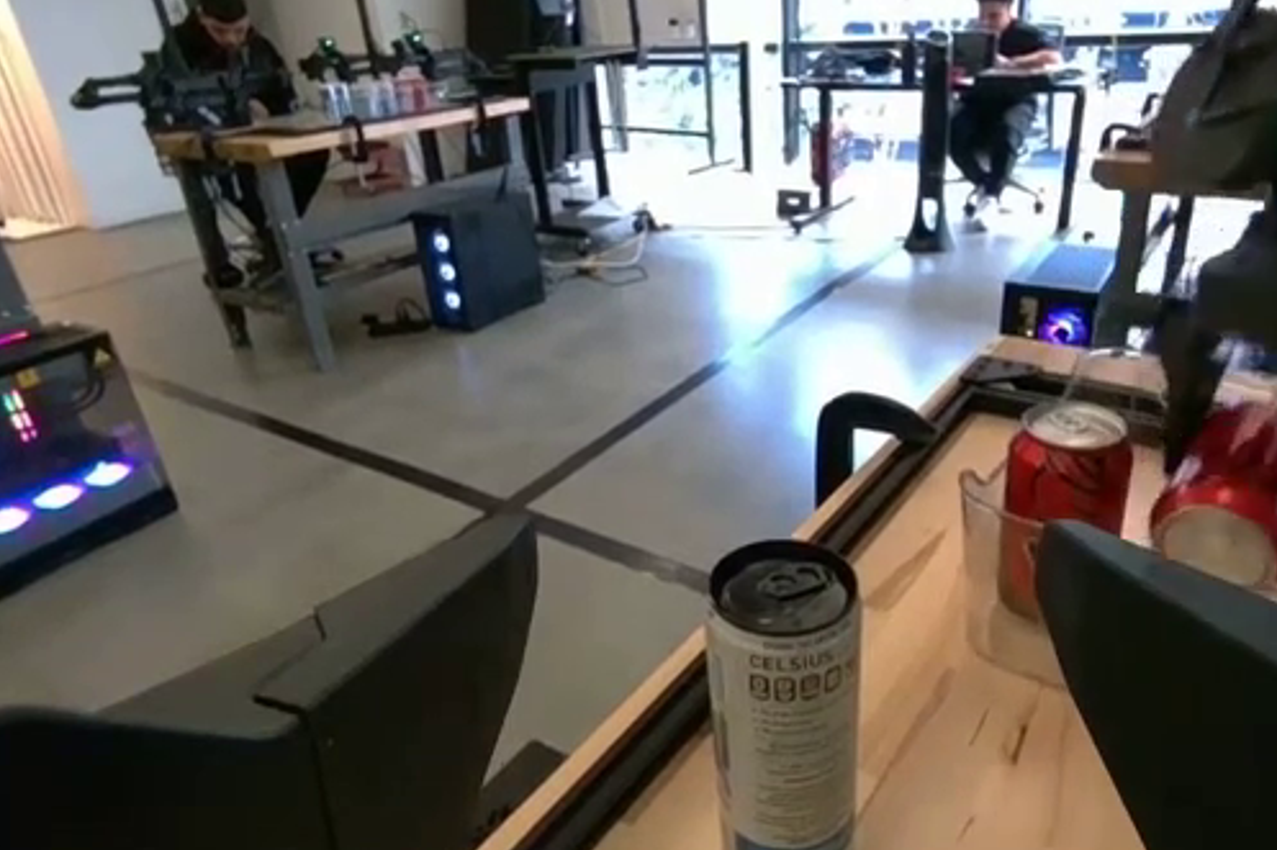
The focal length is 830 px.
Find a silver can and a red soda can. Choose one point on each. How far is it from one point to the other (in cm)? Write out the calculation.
Silver can: pixel (787, 620), depth ≈ 28.7 cm
Red soda can: pixel (1072, 448), depth ≈ 44.2 cm
Gap in the image plane ≈ 17.3 cm
Depth gap = 44.2 - 28.7 = 15.5 cm
Total distance = √(gap in the image plane² + depth gap²) = √(17.3² + 15.5²) = 23.2 cm
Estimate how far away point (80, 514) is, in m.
2.155
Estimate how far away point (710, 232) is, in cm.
455.5
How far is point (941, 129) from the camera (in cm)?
394.3
